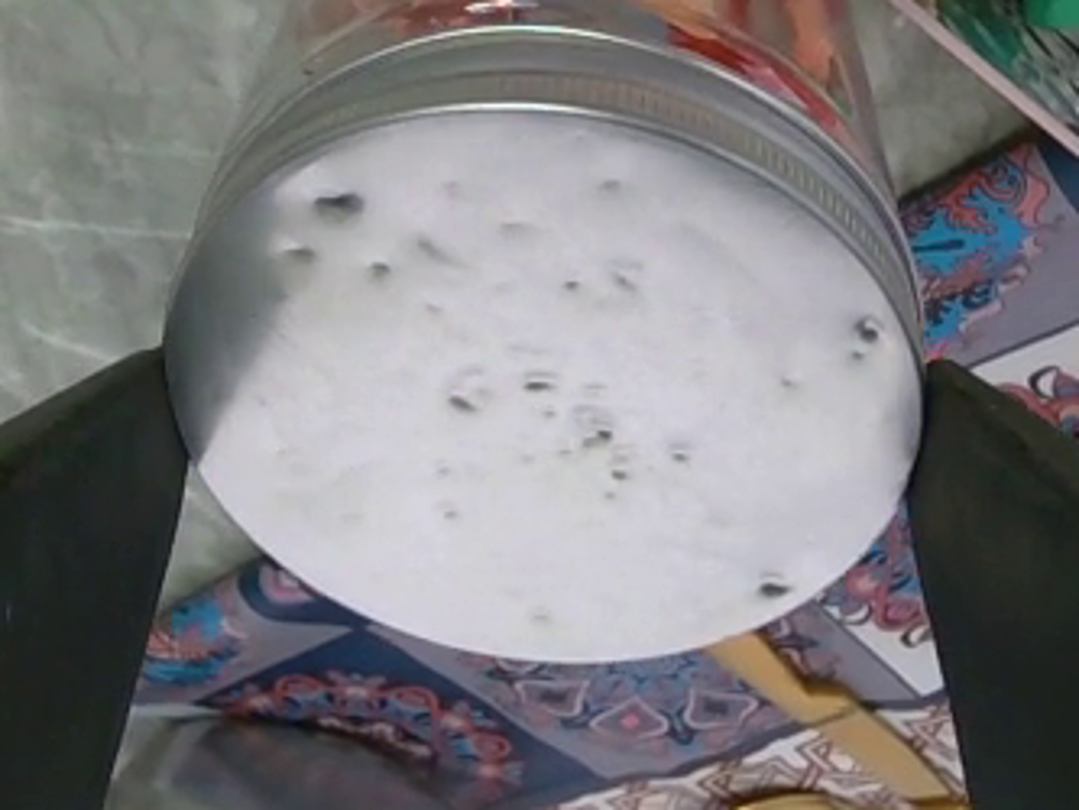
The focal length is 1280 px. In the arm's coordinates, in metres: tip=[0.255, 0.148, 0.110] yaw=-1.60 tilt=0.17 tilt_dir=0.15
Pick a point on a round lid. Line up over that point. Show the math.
Round lid: pixel (549, 387)
Going straight down, the gripper lands at: (540, 385)
Gap right in the picture ~ 0.002 m
Gap up in the picture ~ 0.011 m
Picture right, in the arm's axes = (cos(yaw), sin(yaw)) = (cos(-1.60), sin(-1.60)) = (-0.029, -1.000)
Picture up, in the arm's axes = (-sin(yaw), cos(yaw)) = (1.000, -0.029)
Move = gap right * picture right + gap up * picture up = 0.002 * (-0.029, -1.000) + 0.011 * (1.000, -0.029) = (0.011, -0.002) m
New position = tip + move = (0.255, 0.148) + (0.011, -0.002) = (0.266, 0.146) m
Distance to move = sqrt(0.011**2 + (-0.002)**2) = 0.011 m
Lined up before the move (within 0.02 m)? 0.011 < 0.02, so yes
